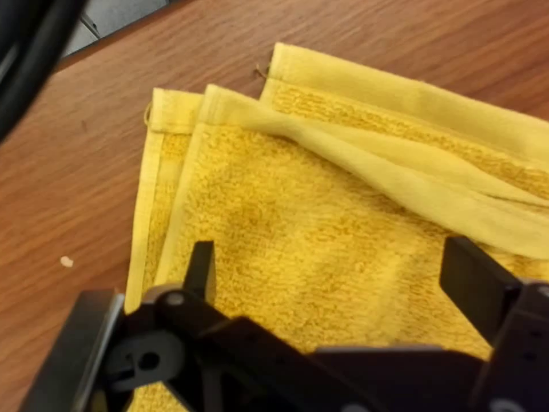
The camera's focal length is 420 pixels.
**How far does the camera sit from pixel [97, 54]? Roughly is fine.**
about 17 centimetres

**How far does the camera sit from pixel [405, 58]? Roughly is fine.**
about 18 centimetres

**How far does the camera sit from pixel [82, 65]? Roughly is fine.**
about 17 centimetres

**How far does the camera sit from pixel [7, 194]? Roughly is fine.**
about 17 centimetres

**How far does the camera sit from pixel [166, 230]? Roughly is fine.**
about 18 centimetres

